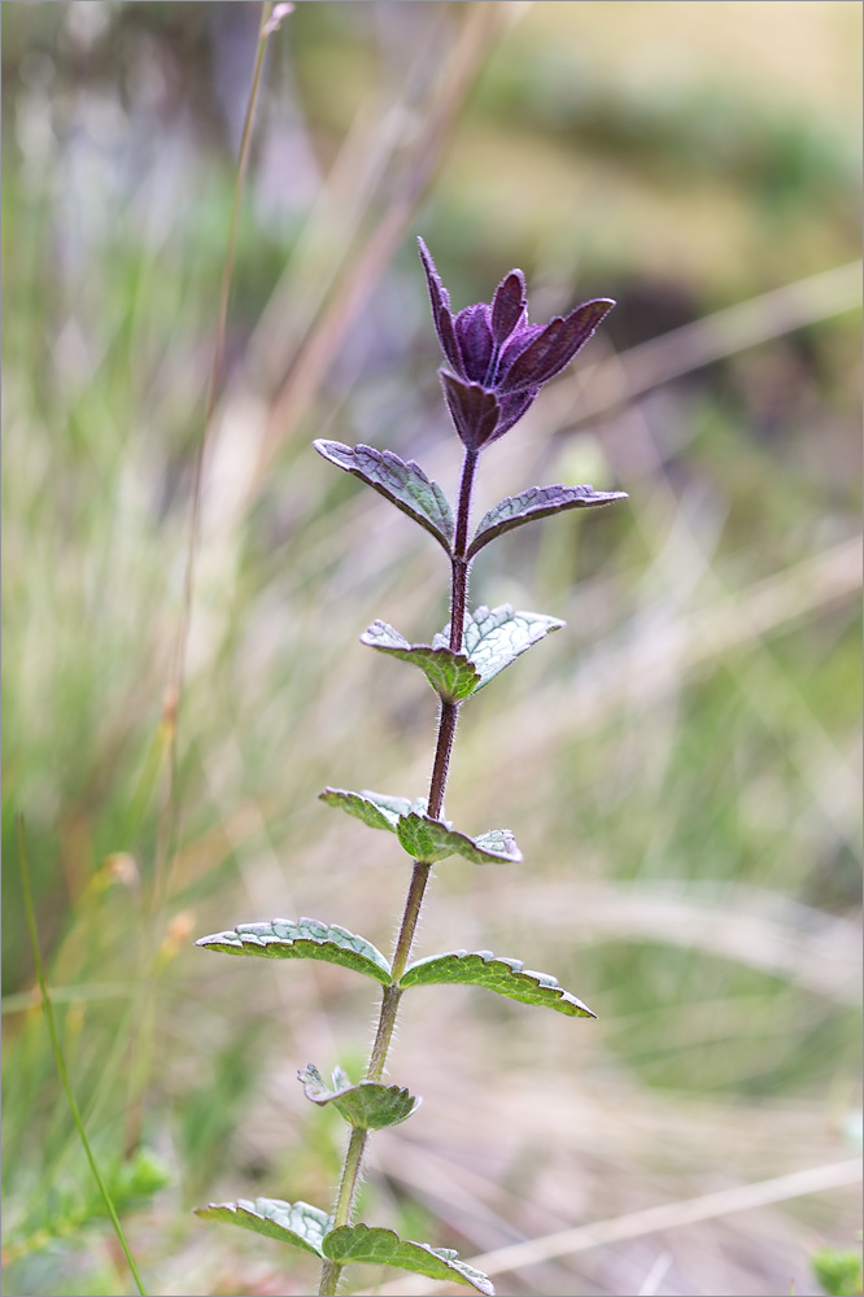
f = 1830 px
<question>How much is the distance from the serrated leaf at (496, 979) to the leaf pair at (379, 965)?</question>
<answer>approximately 1.4 cm</answer>
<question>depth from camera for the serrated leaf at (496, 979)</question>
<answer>approximately 21.0 cm</answer>
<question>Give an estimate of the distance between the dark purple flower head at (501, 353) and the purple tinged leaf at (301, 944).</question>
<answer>approximately 7.0 cm</answer>
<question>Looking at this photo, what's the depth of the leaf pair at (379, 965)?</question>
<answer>approximately 21.3 cm</answer>
